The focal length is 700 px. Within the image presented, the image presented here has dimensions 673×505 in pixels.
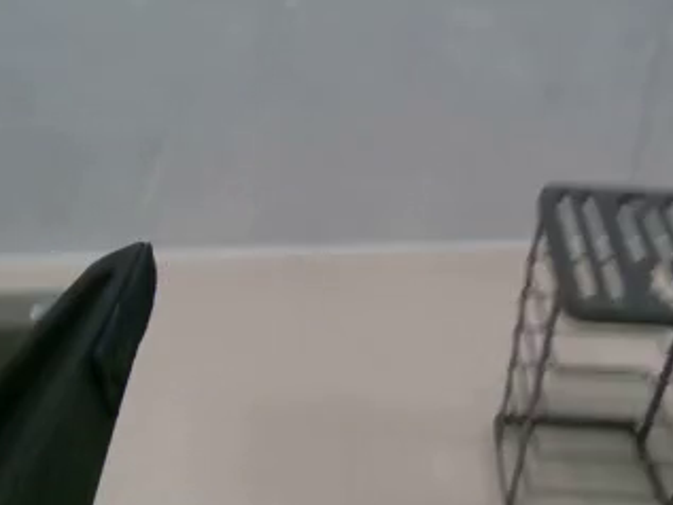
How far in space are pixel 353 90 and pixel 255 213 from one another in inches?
7.23

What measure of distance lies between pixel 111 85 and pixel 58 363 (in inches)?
28.27

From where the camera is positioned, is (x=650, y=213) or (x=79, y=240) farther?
(x=79, y=240)

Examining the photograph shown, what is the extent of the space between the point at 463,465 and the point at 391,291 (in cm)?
27.6

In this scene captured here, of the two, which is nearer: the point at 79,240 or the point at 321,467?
the point at 321,467

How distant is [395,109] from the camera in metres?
0.801

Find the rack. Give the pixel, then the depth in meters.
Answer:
(610,391), 0.605 meters

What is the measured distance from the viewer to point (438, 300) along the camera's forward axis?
0.749 metres

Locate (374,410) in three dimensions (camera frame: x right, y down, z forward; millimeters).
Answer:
(32, 134, 578)

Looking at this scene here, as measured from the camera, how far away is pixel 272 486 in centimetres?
50.0

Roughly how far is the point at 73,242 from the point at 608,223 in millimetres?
631

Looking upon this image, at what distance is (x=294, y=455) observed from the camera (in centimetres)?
53.0

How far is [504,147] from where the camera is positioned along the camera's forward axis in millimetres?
832

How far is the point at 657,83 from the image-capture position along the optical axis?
2.604ft

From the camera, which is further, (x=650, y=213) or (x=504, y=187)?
(x=504, y=187)

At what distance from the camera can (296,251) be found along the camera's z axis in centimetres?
85.5

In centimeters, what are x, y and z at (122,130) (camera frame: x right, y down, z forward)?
(-23.3, -13.2, 78.3)

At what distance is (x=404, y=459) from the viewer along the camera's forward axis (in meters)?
0.524
